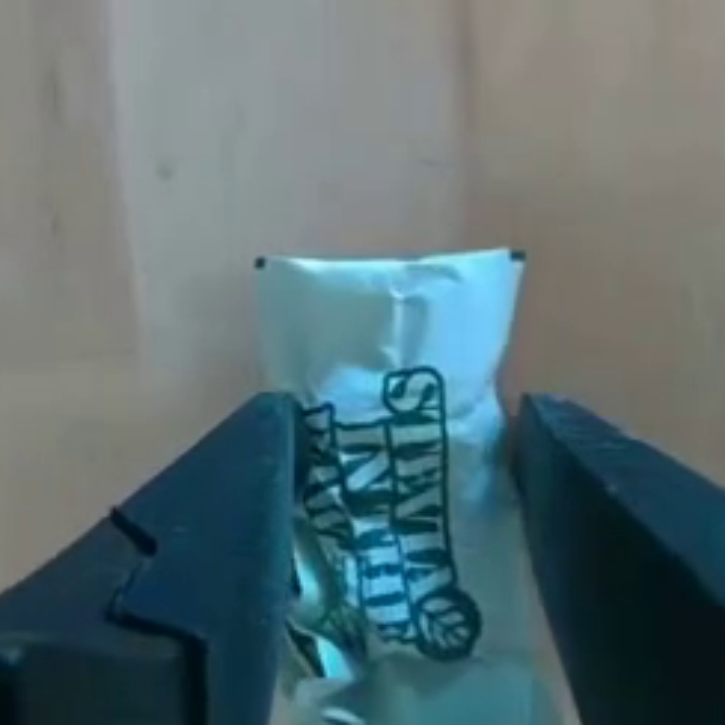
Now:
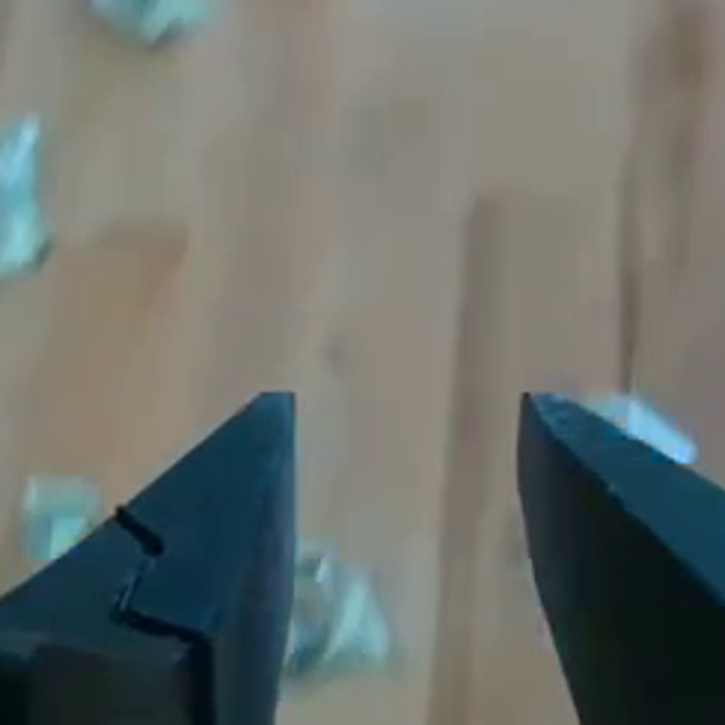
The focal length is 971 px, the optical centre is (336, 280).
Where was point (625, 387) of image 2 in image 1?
out of view
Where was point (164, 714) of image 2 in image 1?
on the gripper
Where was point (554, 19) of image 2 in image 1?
out of view
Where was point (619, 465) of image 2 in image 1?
on the gripper
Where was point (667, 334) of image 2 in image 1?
out of view
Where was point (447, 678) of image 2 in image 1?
out of view
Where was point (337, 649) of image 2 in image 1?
out of view
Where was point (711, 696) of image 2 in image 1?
on the gripper
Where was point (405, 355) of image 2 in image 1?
out of view
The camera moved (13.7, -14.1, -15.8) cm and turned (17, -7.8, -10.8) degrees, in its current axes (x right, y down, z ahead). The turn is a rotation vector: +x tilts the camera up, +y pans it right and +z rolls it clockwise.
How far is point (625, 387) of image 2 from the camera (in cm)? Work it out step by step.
Match in image 1: out of view, so can't triangulate
Estimated depth ~ 25.0 cm
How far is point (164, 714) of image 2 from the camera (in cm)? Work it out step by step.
Match in image 1: it moves with the camera, so can't triangulate
Estimated depth ~ 5.1 cm
